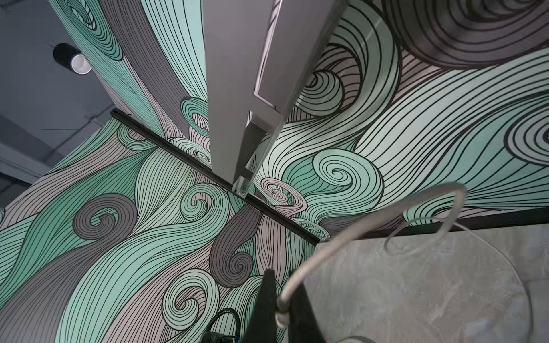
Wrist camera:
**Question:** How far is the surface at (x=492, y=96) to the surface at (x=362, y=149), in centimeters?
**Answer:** 16.4 centimetres

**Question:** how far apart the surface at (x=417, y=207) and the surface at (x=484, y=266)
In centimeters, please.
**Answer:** 12.4 centimetres

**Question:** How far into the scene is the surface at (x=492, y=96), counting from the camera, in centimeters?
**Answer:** 20.4 centimetres

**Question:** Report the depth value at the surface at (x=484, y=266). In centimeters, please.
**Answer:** 25.4 centimetres

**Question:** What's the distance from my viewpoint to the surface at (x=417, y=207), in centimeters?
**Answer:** 36.5 centimetres

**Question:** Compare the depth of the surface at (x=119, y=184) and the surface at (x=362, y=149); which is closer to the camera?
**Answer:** The surface at (x=362, y=149)

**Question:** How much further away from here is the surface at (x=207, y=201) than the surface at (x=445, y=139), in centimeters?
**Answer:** 53.7 centimetres

